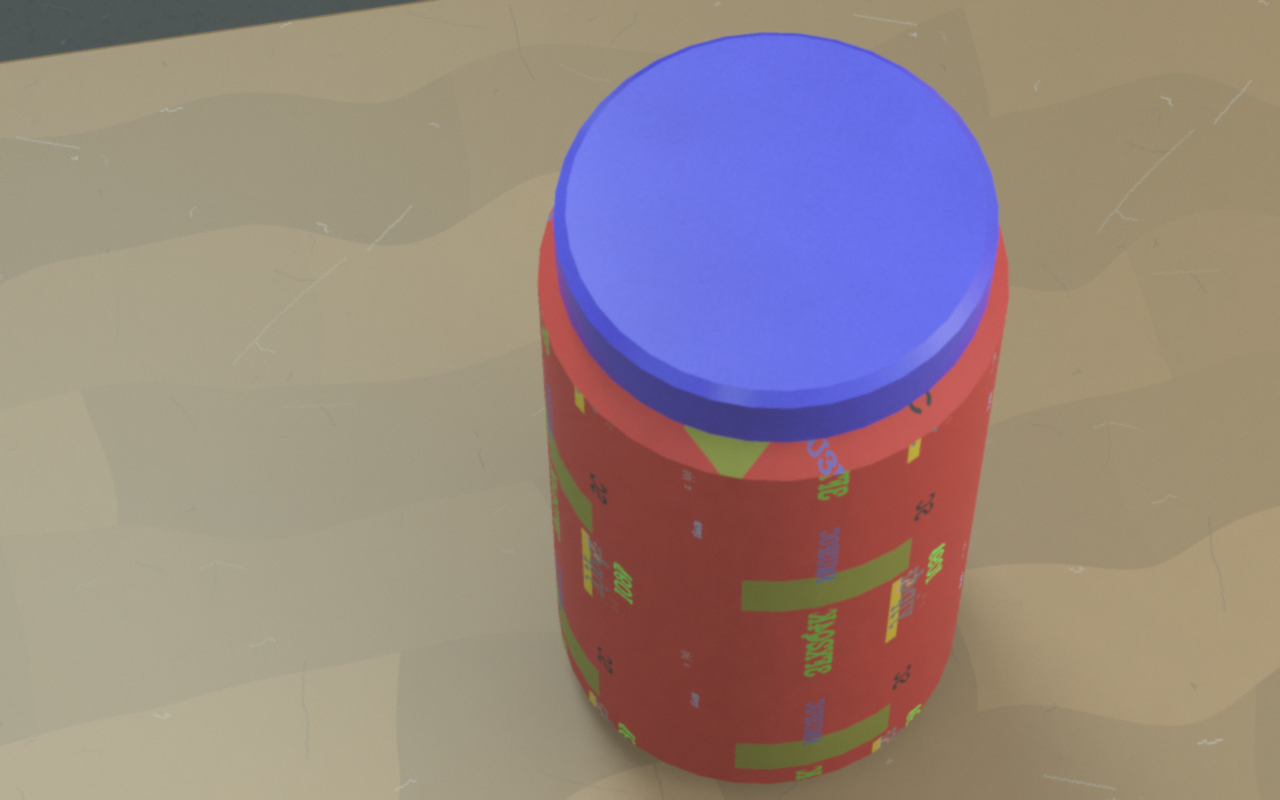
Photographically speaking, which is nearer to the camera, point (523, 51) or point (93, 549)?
point (93, 549)

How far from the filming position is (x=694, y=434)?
560 millimetres

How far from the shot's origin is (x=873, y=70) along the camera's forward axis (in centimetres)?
57.5

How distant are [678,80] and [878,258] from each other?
4.7 cm

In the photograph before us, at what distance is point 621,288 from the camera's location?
0.555 meters

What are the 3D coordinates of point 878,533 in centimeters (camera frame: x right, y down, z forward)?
(4.0, 2.2, 58.5)

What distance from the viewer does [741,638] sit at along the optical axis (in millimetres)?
611

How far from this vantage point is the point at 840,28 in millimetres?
759

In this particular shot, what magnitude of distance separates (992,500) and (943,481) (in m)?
0.117

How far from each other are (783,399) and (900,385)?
19 mm

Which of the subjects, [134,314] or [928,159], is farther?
[134,314]

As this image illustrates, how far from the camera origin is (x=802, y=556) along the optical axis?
584 millimetres

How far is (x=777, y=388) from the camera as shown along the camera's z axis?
0.545 meters

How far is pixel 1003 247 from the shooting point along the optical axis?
0.581 metres

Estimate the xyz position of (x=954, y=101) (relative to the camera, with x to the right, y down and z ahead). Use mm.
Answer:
(67, -64, 750)

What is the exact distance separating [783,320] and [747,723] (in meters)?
0.115

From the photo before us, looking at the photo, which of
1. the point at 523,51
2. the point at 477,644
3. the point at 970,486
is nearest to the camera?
the point at 970,486

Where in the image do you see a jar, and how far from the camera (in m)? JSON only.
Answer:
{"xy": [767, 399], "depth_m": 0.546}
